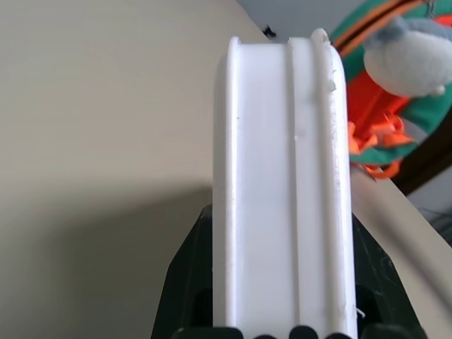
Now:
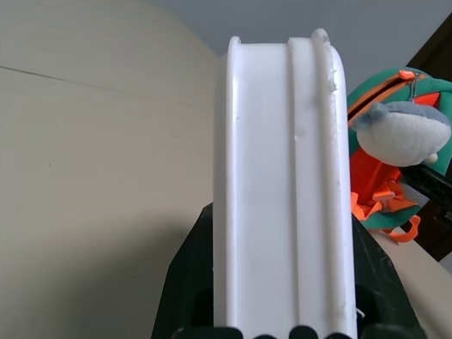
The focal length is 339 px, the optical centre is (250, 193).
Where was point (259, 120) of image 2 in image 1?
moved
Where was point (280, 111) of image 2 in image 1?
moved
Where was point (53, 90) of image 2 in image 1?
out of view
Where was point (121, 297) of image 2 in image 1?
[100, 218]
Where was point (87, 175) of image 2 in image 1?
[51, 73]
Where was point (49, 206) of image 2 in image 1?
[4, 105]
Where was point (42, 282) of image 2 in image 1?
[1, 196]
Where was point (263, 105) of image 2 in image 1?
moved
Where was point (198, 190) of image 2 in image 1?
[182, 106]
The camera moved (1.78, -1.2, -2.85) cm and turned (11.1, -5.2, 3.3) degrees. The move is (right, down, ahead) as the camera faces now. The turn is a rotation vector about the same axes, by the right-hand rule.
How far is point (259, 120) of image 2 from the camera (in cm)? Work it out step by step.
Match in image 1: it moved, so can't triangulate
Estimated depth ≈ 7.7 cm
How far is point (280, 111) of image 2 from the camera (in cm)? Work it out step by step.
Match in image 1: it moved, so can't triangulate
Estimated depth ≈ 7.8 cm
